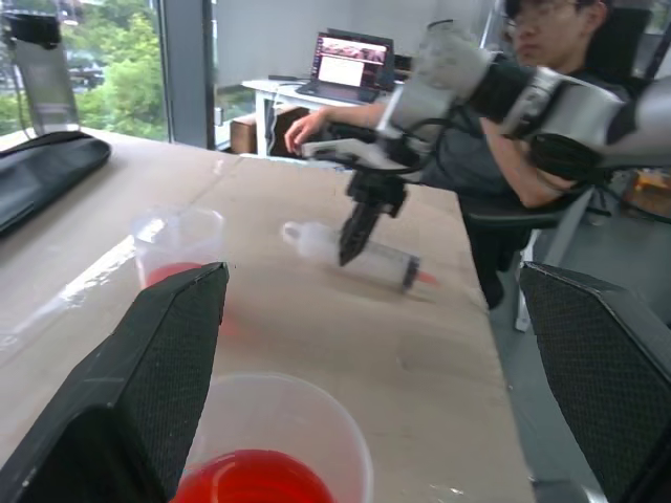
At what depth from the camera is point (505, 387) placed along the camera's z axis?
1.117 feet

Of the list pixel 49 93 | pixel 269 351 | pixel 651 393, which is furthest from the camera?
pixel 49 93

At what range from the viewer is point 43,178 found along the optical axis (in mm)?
507

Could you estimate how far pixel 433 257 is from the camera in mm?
496

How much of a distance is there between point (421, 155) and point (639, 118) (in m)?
0.164

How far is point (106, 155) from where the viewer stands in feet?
1.991

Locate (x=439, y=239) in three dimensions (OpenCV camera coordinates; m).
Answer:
(0.125, -0.024, 0.535)

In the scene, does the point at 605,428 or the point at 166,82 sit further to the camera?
the point at 166,82

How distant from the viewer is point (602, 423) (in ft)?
0.234

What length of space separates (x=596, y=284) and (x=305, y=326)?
0.308 m

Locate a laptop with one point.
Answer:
(350,59)

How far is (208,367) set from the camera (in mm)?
86

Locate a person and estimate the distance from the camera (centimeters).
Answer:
(549, 40), 86.1 centimeters

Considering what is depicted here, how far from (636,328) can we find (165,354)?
0.246 feet

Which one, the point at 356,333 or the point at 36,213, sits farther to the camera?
the point at 36,213

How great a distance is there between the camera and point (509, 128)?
375 millimetres

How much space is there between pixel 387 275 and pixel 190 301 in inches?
14.97

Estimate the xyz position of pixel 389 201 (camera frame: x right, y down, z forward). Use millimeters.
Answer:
(47, -54, 406)

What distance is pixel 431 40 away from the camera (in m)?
0.363
